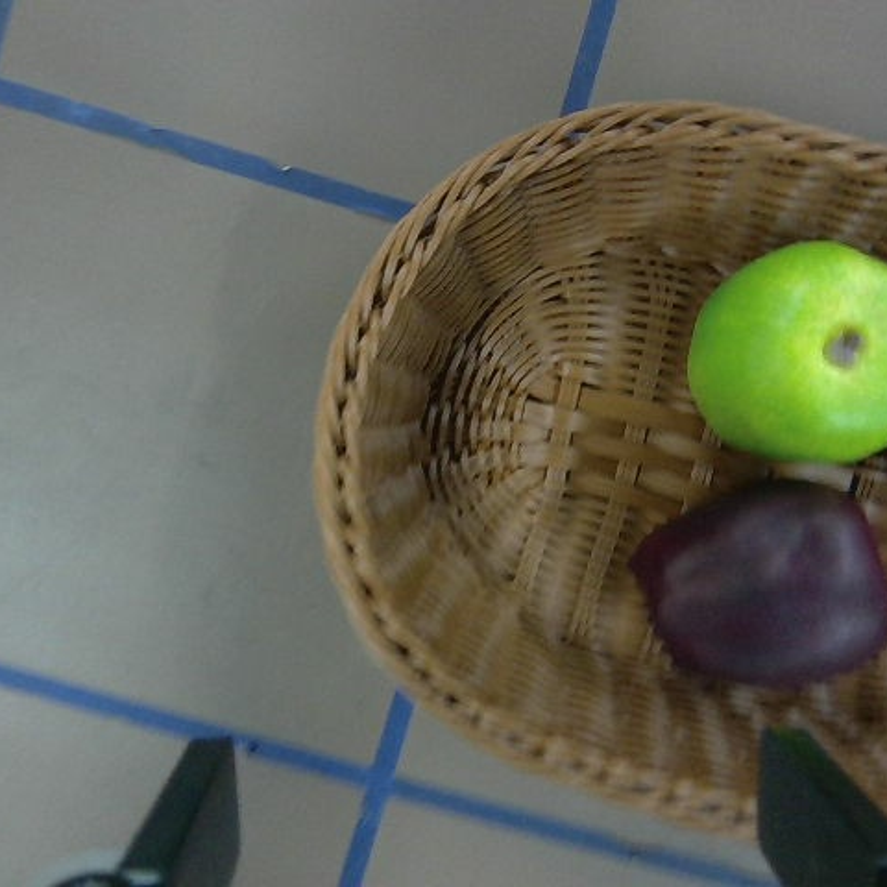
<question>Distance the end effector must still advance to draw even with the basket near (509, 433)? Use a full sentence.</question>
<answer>Looking down the gripper's axis, the fingertips are behind the basket near (509, 433) by 19.3 cm.</answer>
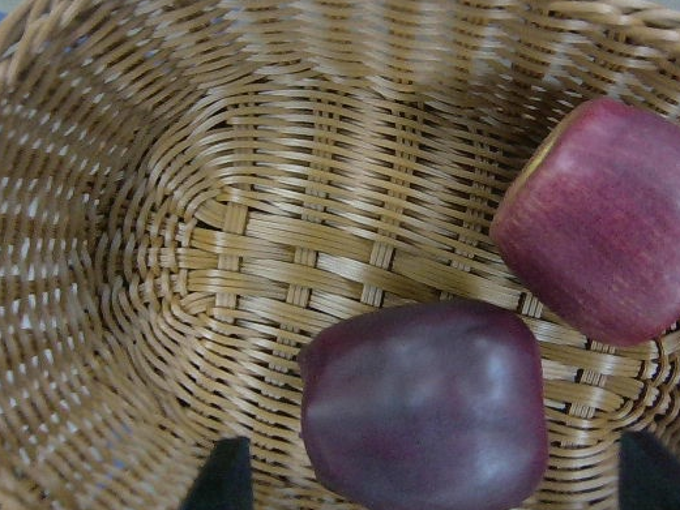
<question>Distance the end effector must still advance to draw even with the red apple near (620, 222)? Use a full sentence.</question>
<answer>Looking down the gripper's axis, the fingertips are behind the red apple near (620, 222) by 2.7 cm.</answer>
